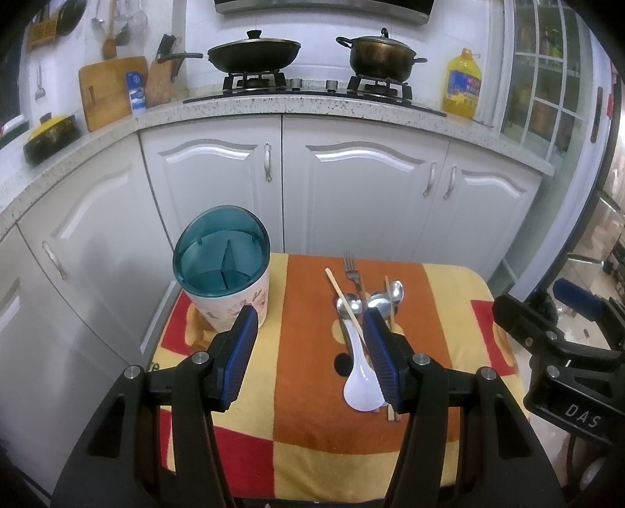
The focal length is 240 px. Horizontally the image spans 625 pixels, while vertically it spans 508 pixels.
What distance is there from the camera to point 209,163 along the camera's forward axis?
0.613 metres

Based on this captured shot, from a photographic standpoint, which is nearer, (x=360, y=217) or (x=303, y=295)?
(x=303, y=295)

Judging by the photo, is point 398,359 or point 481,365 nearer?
point 398,359

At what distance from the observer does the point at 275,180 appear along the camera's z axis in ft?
2.115

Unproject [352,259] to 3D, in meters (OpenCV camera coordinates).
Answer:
(0.082, 0.006, 0.447)

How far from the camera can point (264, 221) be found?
0.743 metres

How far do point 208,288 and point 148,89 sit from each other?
1.012 metres

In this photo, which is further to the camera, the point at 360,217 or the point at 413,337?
the point at 360,217

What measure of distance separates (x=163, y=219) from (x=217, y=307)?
691 millimetres

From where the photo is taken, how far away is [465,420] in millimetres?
57

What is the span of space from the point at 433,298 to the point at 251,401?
0.338 m

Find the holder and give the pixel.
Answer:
(226, 282)

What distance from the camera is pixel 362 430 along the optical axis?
0.229m

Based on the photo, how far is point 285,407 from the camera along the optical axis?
251mm

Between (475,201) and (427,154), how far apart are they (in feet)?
0.807

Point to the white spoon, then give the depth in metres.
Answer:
[361,385], 0.262 metres

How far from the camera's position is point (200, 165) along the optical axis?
2.024 feet

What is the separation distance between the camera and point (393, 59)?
543 millimetres

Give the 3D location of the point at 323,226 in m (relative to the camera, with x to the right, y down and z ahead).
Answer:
(0.044, -0.091, 0.743)
